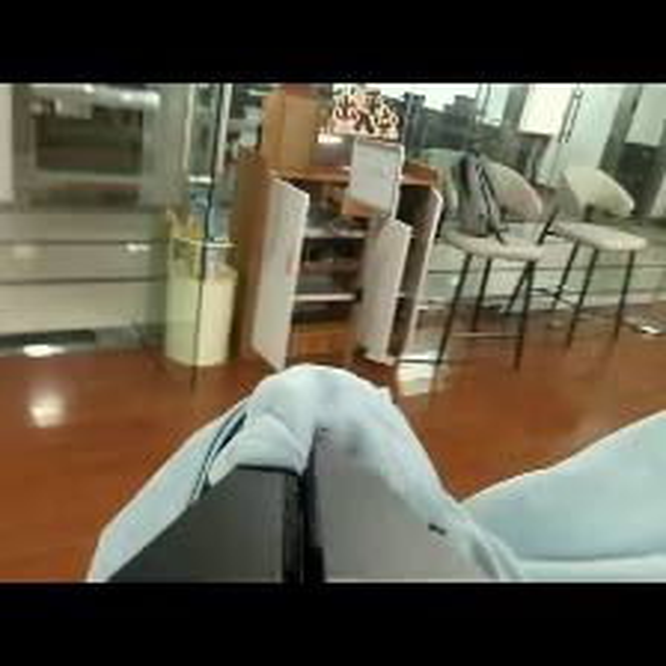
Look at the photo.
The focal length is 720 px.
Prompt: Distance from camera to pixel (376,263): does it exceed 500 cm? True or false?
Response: False.

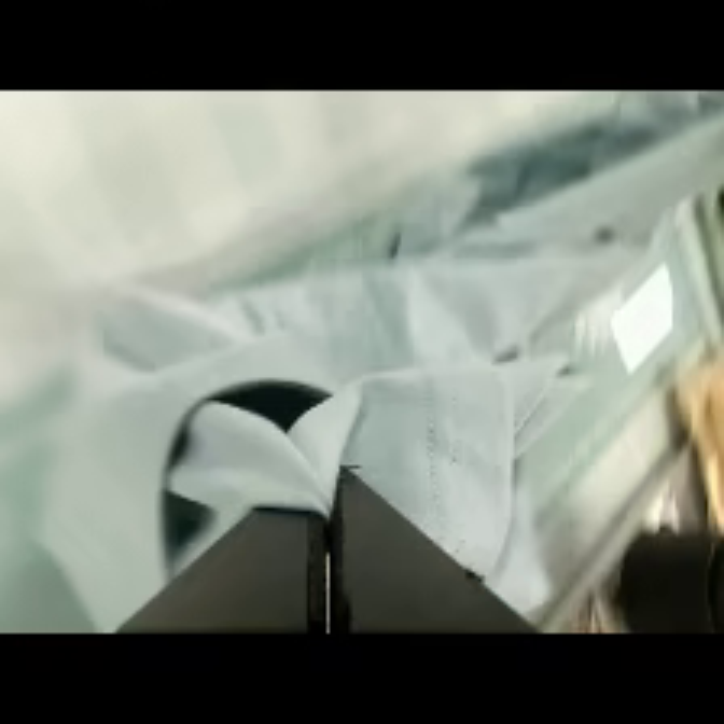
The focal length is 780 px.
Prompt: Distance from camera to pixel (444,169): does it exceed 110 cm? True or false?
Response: False.

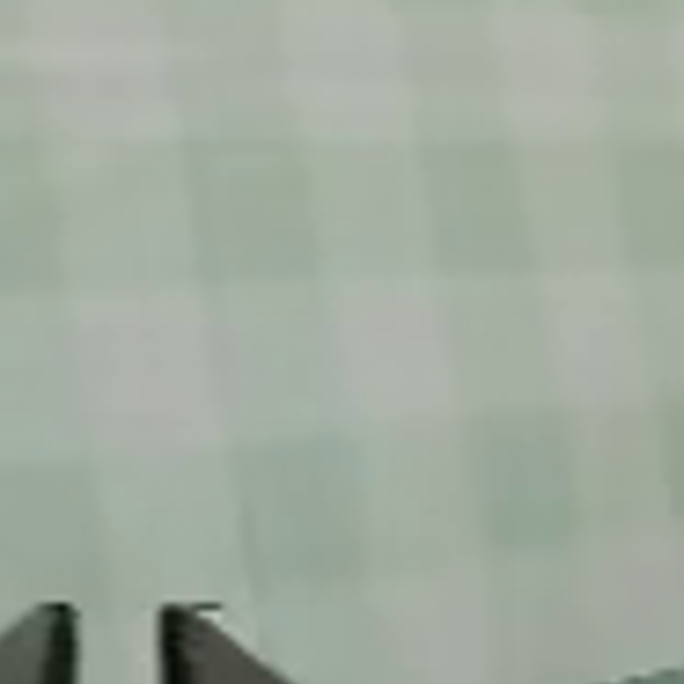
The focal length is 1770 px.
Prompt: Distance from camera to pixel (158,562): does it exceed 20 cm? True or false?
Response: True.

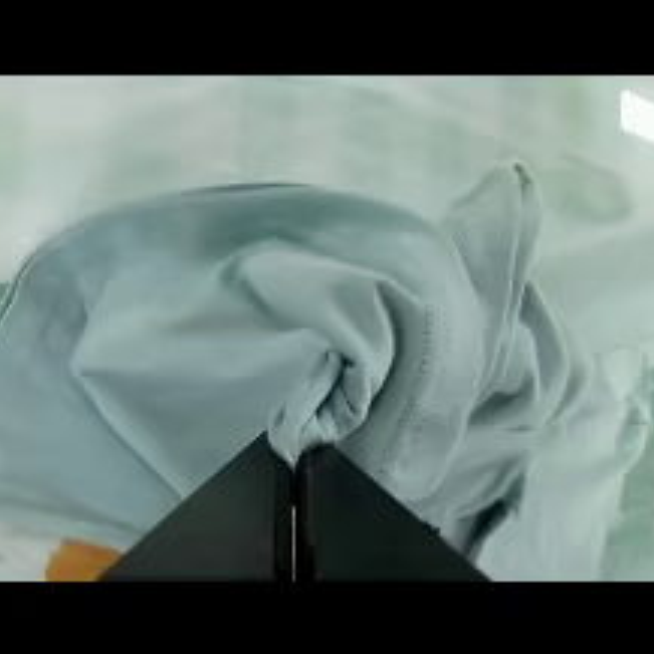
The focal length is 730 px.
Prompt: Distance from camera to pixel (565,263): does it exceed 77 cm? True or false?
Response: False.

